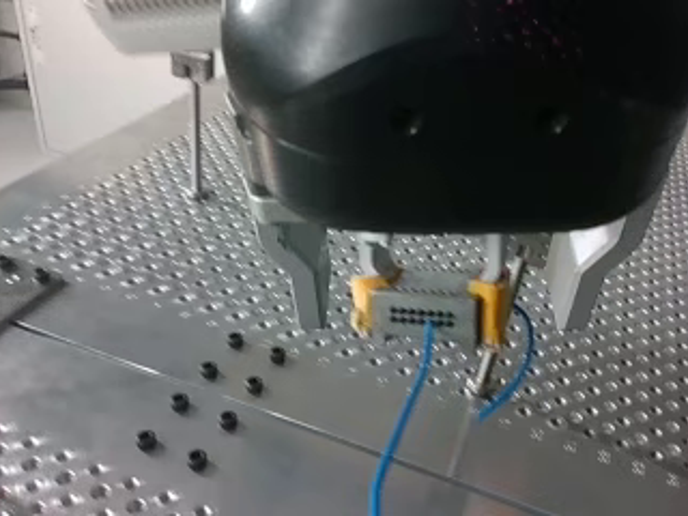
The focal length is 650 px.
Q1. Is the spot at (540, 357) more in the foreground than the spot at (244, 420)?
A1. No

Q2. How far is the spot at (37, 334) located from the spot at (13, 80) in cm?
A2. 209.8

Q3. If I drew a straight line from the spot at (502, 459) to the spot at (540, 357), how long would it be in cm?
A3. 10.0

